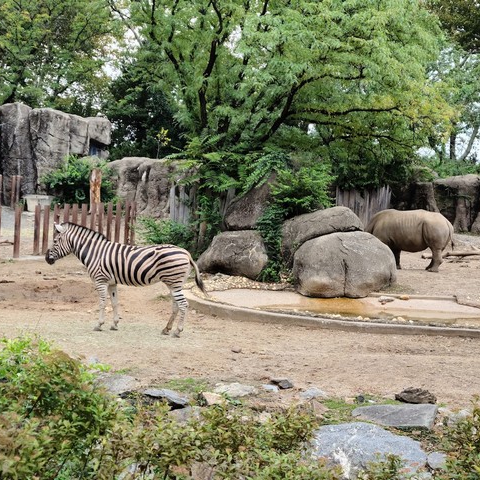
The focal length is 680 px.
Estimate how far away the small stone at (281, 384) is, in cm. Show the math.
Edges: (270, 383), (292, 383)
Actual size ≈ 18.8 cm
Size in pixels = 292 − 270 = 22 px
Distance from the camera = focal length × actual size / size in pixels = 680 × 18.8 / 22 = 581.1 cm
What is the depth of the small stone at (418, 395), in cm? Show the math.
Edges: (394, 396), (435, 396)
Actual size ≈ 32.3 cm
Size in pixels = 435 − 394 = 41 px
Distance from the camera = focal length × actual size / size in pixels = 680 × 32.3 / 41 = 535.7 cm
